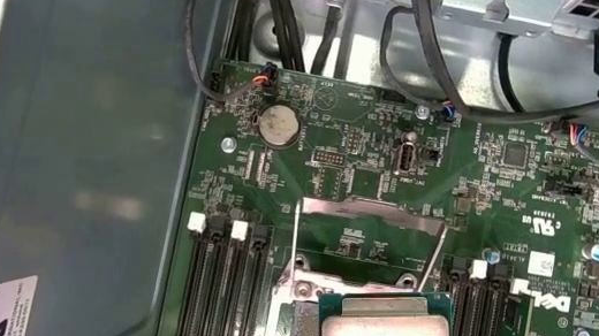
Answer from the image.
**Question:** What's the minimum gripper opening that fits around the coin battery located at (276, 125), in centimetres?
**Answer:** Approximately 2.0 cm.

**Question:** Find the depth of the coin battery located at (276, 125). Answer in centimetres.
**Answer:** Approximately 22.8 cm.

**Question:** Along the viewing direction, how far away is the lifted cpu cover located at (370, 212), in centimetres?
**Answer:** Approximately 23.2 cm.

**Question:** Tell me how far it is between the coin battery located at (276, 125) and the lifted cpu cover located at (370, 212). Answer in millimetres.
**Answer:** Approximately 64 mm.

